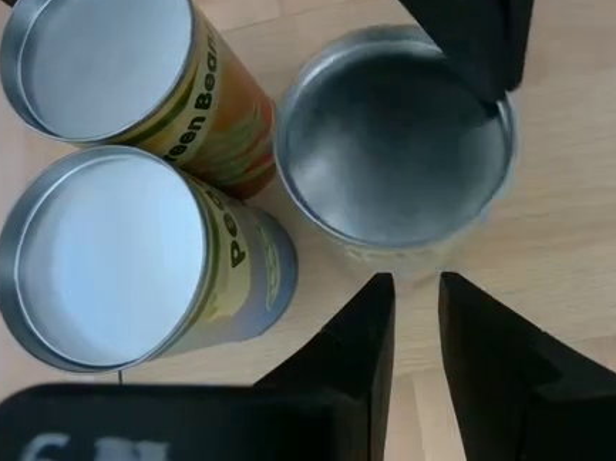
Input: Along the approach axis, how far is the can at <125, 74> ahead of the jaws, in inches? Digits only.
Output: 2.2
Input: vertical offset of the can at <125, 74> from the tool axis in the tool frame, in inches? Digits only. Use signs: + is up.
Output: 1.8
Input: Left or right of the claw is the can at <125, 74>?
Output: left
